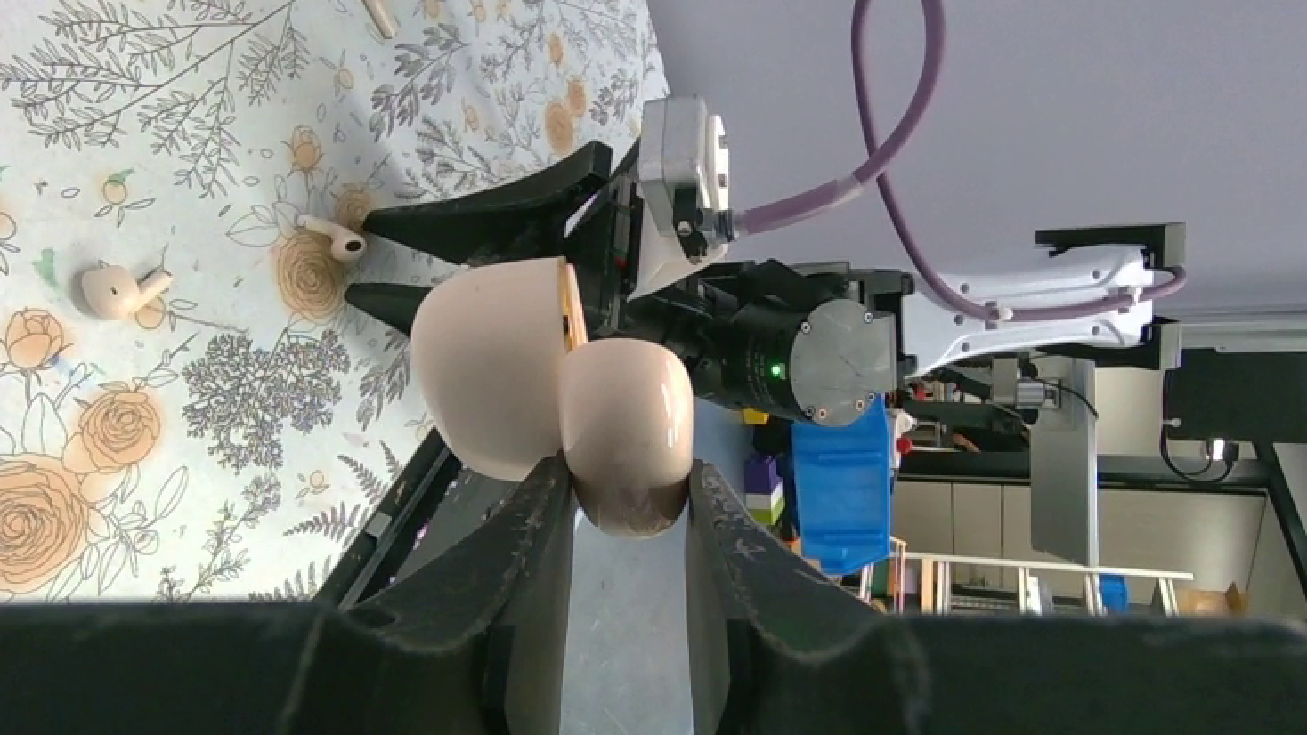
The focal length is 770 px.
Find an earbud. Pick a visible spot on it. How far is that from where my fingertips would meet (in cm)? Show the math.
Where the fingertips would meet: pixel (626, 475), depth ≈ 14.9 cm
Earbud: pixel (348, 244), depth ≈ 35.4 cm
Forward = object depth - fingertip depth = 35.4 - 14.9 = 20.5 cm
Right of the fingertips ≈ -13.2 cm
Down from the fingertips ≈ -8.1 cm
Straight-line distance = sqrt(forward^2 + right^2 + down^2) = sqrt(20.5^2 + (-13.2)^2 + (-8.1)^2) = 25.7 cm
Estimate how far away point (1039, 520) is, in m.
1.110
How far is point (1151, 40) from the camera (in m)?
0.637
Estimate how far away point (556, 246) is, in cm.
36.0
